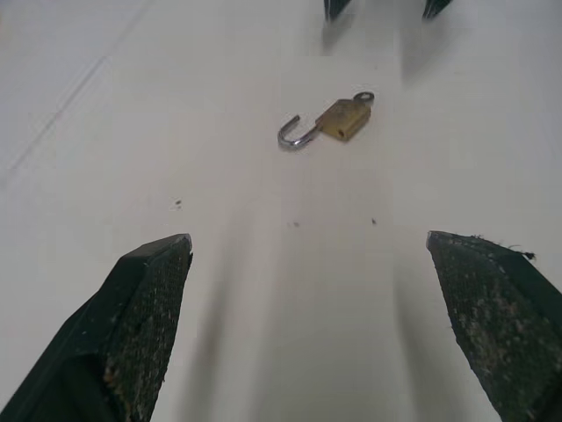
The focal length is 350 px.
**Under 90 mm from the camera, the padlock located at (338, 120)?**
No

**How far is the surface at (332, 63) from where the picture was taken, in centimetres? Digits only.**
22.7

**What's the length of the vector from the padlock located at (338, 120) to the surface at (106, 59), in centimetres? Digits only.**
23.5

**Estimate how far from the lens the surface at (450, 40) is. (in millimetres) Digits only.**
214

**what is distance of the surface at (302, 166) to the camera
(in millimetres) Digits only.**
187

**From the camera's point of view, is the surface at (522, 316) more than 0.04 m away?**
Yes

